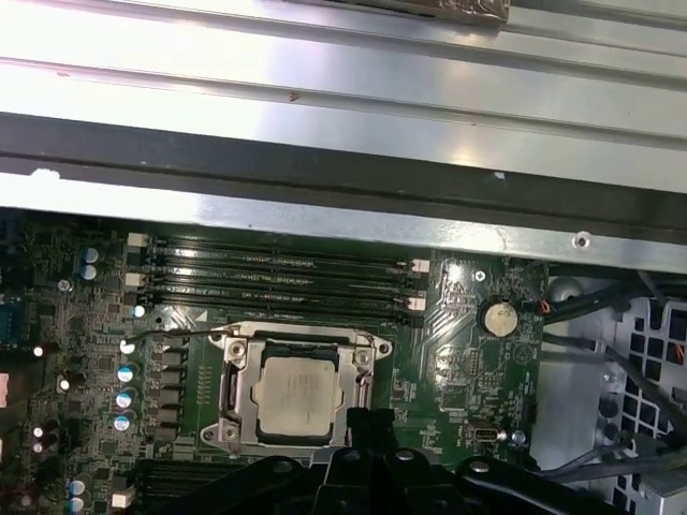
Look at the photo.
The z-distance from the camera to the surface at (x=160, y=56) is 25.1 cm.
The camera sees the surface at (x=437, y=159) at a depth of 26.8 cm.
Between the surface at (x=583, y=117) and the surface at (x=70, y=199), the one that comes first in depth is the surface at (x=70, y=199).
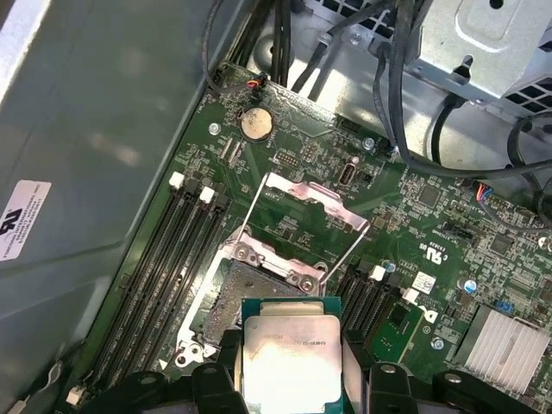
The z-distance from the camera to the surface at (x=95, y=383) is 21.8 cm.
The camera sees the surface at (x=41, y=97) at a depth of 9.3 cm.
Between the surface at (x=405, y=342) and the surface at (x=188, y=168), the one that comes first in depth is the surface at (x=405, y=342).
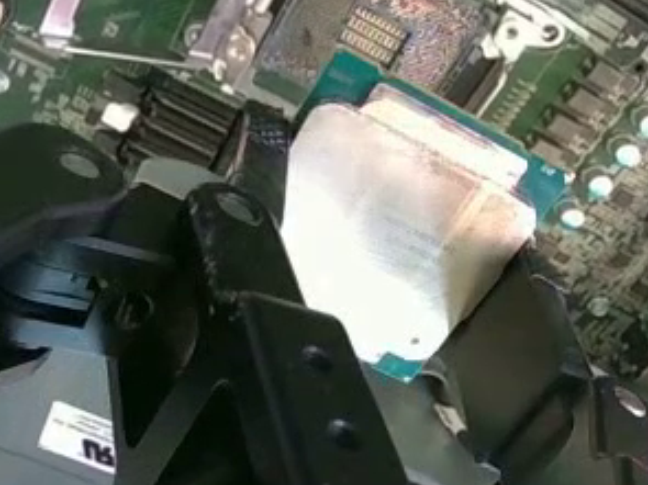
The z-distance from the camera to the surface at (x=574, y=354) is 12.7 cm.
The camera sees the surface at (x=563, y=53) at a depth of 27.5 cm.
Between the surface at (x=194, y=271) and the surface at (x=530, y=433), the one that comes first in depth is the surface at (x=194, y=271).
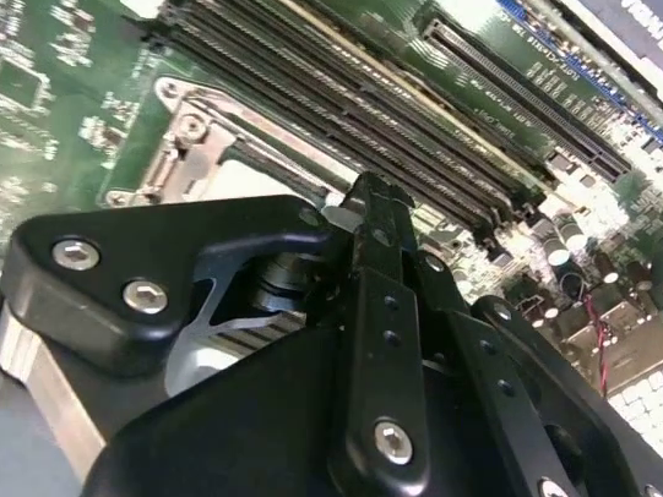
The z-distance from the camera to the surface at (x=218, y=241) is 8.9 cm.
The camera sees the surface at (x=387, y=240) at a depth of 12.0 cm.
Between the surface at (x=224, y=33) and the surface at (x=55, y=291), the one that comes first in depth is the surface at (x=55, y=291).
